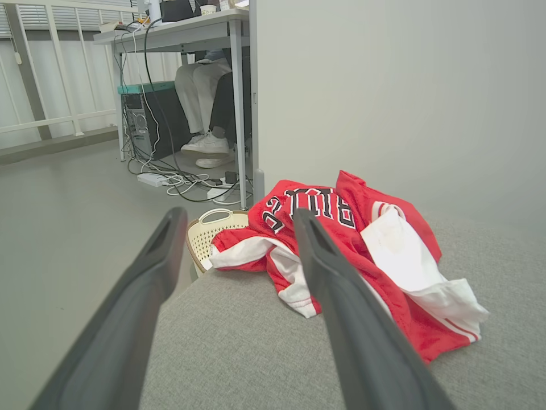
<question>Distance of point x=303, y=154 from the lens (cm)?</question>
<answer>91.2 cm</answer>
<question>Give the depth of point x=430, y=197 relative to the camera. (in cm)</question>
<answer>75.8 cm</answer>
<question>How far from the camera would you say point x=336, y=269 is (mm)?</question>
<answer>79 mm</answer>
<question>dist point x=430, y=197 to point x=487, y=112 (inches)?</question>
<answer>9.1 in</answer>
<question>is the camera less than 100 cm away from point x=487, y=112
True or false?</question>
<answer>true</answer>
